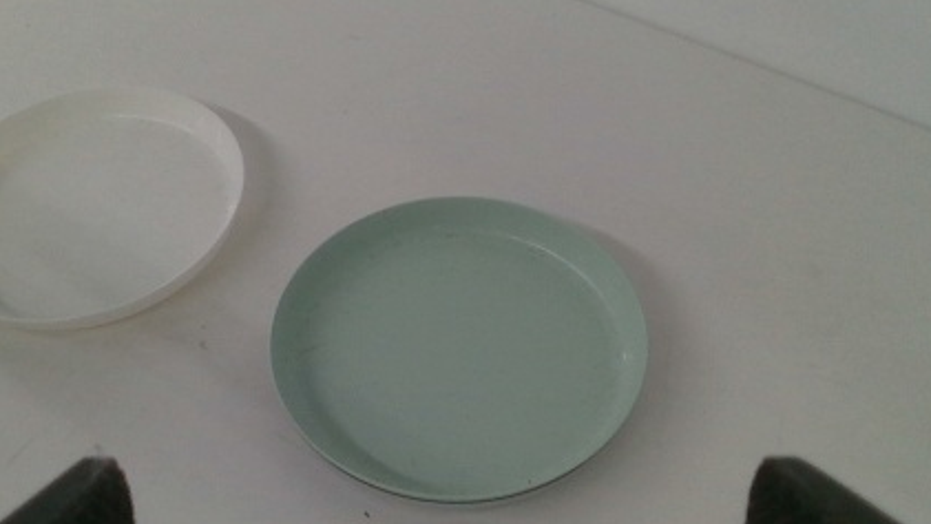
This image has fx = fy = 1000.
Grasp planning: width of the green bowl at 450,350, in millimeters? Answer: 188 mm
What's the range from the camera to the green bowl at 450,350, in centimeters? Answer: 51.5 cm
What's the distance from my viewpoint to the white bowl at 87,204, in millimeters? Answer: 597 mm
